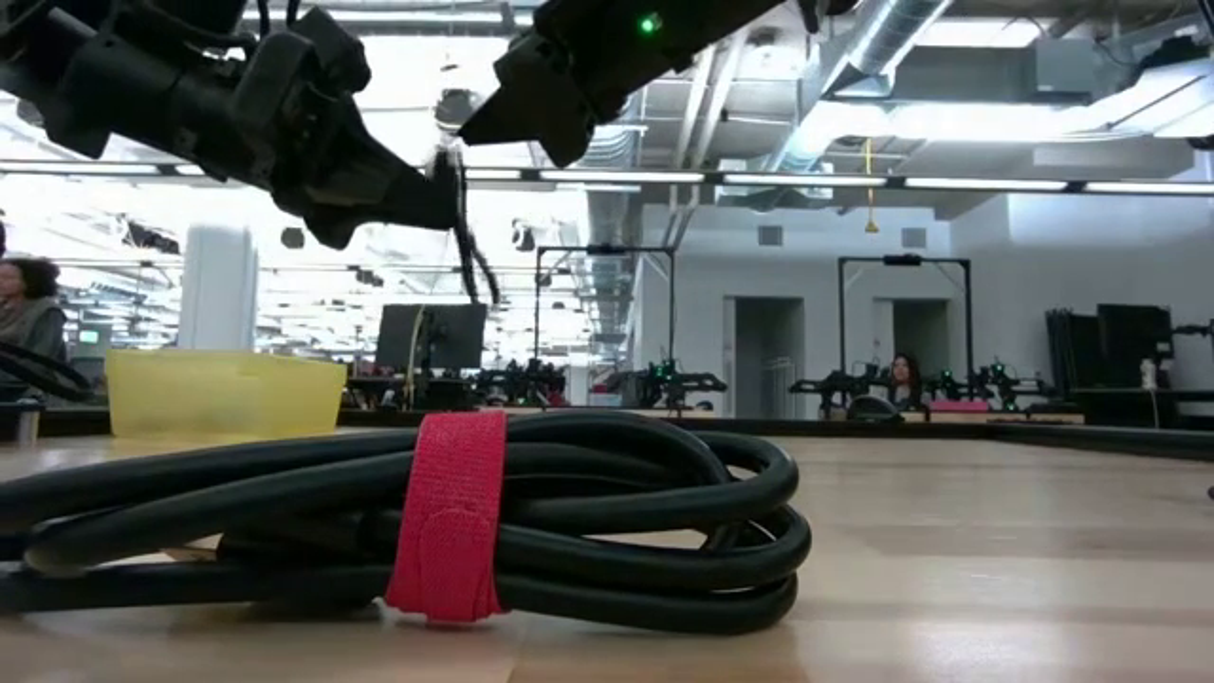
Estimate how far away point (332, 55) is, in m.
0.360
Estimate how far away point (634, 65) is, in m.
0.325
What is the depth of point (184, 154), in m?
0.354
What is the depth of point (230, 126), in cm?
28.0
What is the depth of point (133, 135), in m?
0.350
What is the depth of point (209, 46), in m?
0.374
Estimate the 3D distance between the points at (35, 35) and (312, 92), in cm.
16.2
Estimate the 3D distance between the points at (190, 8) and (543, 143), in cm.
22.8
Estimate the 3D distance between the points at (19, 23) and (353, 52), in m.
0.165
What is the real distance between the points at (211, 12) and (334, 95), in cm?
7.3
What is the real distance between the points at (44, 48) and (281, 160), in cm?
17.0
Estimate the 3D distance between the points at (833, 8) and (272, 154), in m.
0.305
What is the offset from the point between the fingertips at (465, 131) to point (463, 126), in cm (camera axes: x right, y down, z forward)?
0.1, -0.1, -0.8
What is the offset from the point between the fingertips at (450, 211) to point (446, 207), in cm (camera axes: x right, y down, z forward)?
0.2, 0.1, -1.8
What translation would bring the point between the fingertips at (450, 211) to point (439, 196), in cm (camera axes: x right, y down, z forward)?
-0.2, -0.5, -2.0
